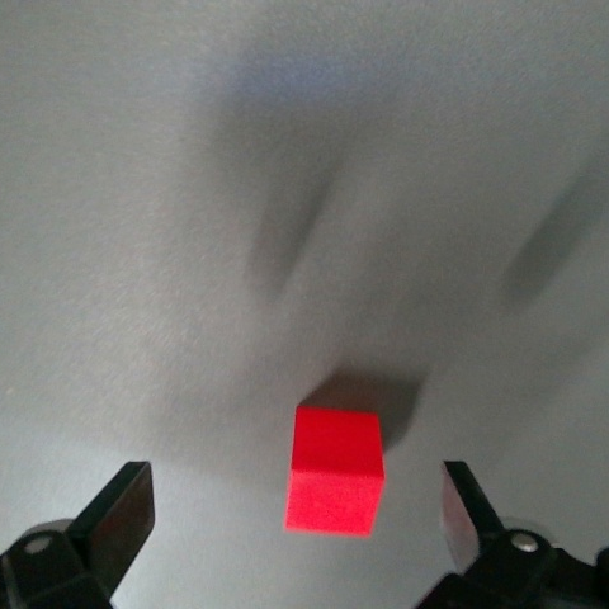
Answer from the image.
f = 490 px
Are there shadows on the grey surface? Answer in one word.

Yes

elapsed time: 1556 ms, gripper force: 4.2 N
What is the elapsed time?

The elapsed time is 1556 ms.

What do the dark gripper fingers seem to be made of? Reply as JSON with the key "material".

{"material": "plastic"}

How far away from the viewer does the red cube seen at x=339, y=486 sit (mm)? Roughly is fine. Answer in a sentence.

The camera is 181 mm from the red cube seen at x=339, y=486.

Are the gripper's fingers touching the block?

No, they're apart from it.

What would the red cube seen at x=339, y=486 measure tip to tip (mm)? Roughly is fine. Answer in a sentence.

I'd say 49 mm.

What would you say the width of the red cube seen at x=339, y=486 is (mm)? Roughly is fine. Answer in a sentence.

I'd estimate 34 mm.

